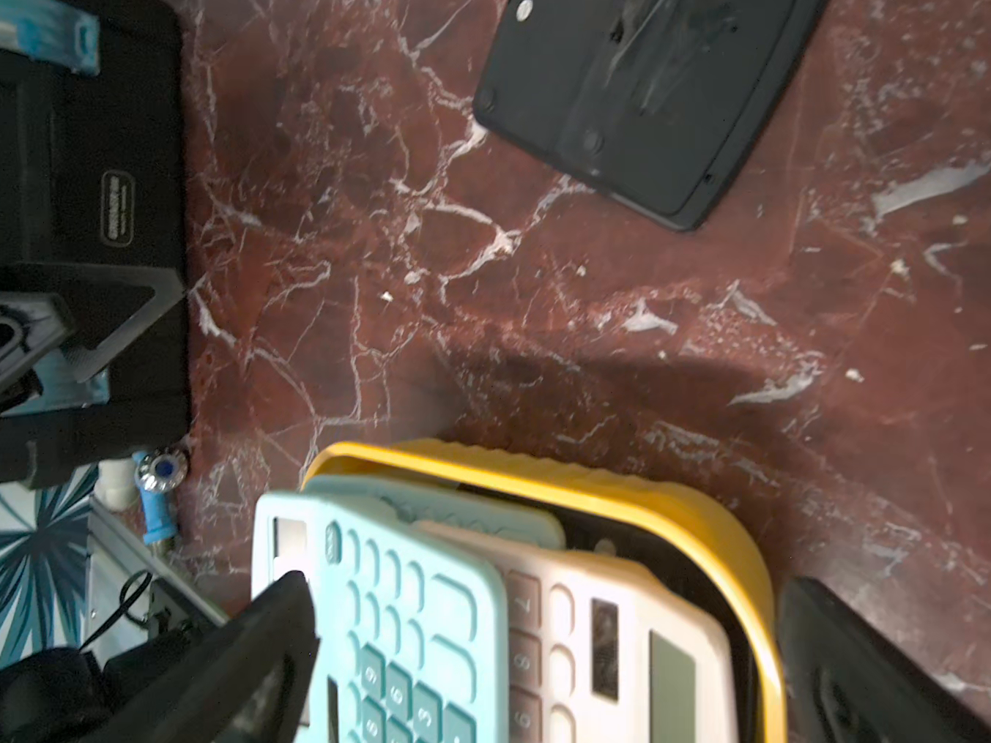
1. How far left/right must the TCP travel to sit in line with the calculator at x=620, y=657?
That's 2.6 centimeters right.
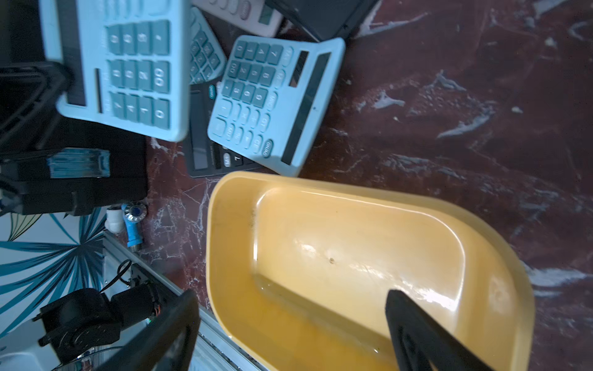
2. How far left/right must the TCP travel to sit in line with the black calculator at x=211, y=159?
That's 11.0 centimeters left.
